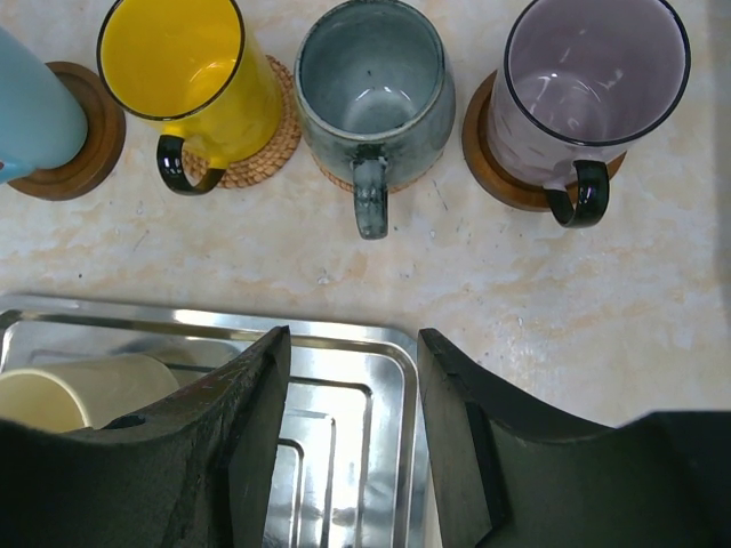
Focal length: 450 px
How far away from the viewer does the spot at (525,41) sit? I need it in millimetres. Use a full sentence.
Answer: Looking through the camera, the spot at (525,41) is about 241 mm away.
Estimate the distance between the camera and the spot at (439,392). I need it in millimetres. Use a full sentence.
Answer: Measured from the camera, the spot at (439,392) is 111 mm away.
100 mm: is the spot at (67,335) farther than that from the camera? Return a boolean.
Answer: True
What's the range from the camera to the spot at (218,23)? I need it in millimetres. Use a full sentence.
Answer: The distance from the camera to the spot at (218,23) is 281 mm.
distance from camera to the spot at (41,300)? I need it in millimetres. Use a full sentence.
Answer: Looking through the camera, the spot at (41,300) is about 334 mm away.
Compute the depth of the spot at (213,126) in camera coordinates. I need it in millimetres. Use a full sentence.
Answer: Along the camera's viewing axis, the spot at (213,126) is 261 mm out.
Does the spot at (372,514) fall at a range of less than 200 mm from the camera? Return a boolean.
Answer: False
